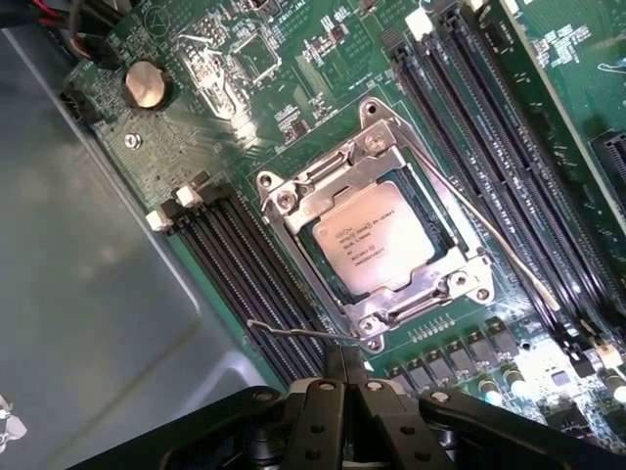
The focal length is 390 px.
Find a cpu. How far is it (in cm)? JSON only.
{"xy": [375, 245], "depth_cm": 16.8}
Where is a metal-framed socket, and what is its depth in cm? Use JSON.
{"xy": [293, 202], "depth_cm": 17.0}
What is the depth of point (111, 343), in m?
0.143
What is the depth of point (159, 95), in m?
0.173
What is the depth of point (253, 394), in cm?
10.1
